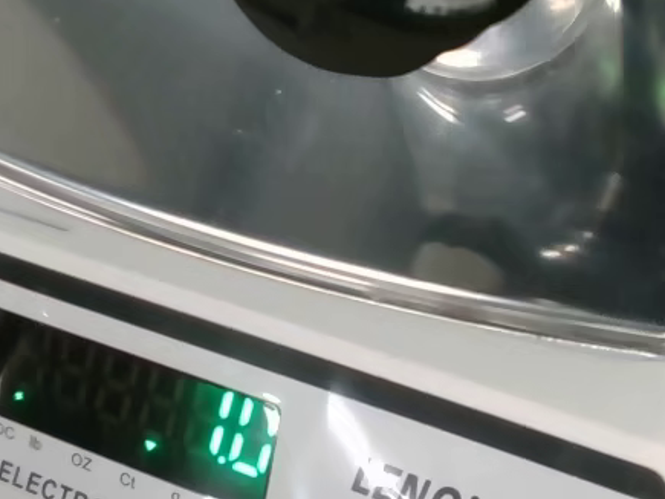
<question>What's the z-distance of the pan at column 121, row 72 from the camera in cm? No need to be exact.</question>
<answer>20 cm</answer>
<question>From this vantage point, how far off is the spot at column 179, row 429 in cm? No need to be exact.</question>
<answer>20 cm</answer>
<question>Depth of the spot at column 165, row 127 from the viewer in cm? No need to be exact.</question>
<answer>19 cm</answer>
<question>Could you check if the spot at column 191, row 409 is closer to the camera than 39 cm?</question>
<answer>yes</answer>
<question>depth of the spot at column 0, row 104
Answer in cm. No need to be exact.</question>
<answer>20 cm</answer>
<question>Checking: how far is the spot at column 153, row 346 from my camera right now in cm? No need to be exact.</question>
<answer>20 cm</answer>
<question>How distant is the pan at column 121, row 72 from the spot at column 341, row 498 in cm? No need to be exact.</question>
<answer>10 cm</answer>
